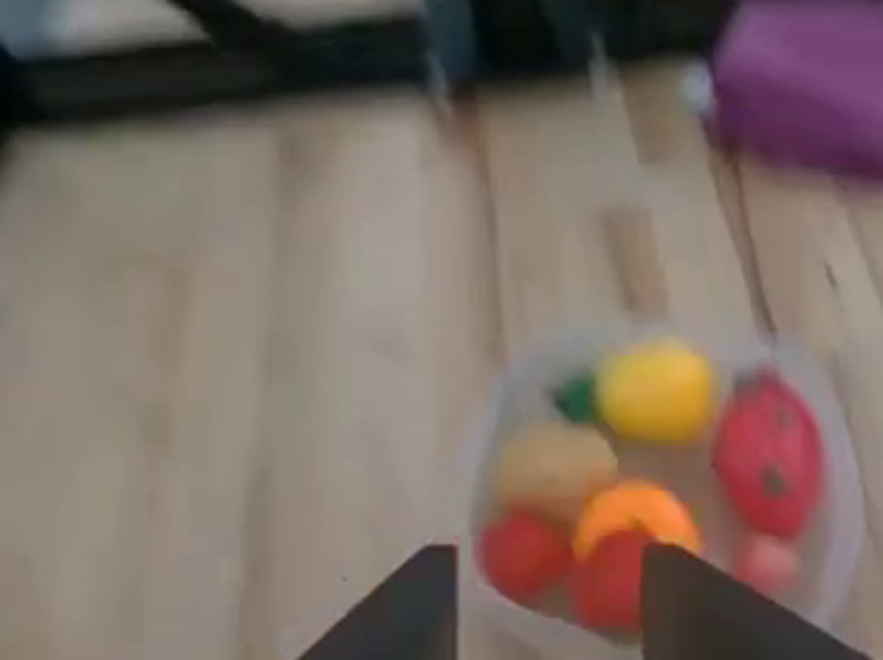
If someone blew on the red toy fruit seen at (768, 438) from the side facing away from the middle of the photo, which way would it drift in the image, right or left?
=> left
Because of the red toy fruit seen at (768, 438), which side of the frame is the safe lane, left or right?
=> left
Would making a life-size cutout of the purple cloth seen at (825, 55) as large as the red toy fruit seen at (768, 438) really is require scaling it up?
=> no
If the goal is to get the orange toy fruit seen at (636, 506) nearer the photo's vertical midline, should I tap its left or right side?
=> right
